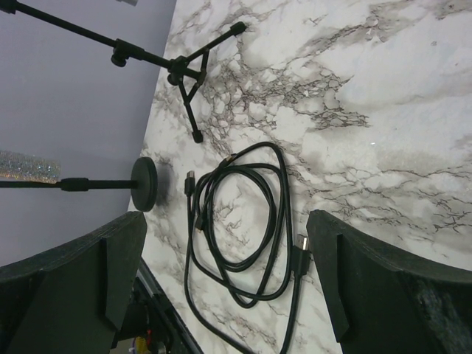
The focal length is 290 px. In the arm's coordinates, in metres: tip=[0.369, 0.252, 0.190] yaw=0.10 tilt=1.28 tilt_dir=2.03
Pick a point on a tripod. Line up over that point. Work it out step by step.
Tripod: at (125, 51)
Spot straight below the gripper: (378, 229)
Gap right in the picture ≈ -0.260 m
Gap up in the picture ≈ 0.266 m
Picture right, in the arm's axes = (cos(yaw), sin(yaw)) = (cos(0.10), sin(0.10)) = (0.995, 0.100)
Picture up, in the arm's axes = (-sin(yaw), cos(yaw)) = (-0.100, 0.995)
Move = gap right × picture right + gap up × picture up = -0.260 × (0.995, 0.100) + 0.266 × (-0.100, 0.995) = (-0.285, 0.239) m
New position = tip + move = (0.369, 0.252) + (-0.285, 0.239) = (0.084, 0.491) m
Length of the move = √((-0.285)² + 0.239²) = 0.372 m
Already lined up (within 0.02 m)? 0.372 ≥ 0.02, so no
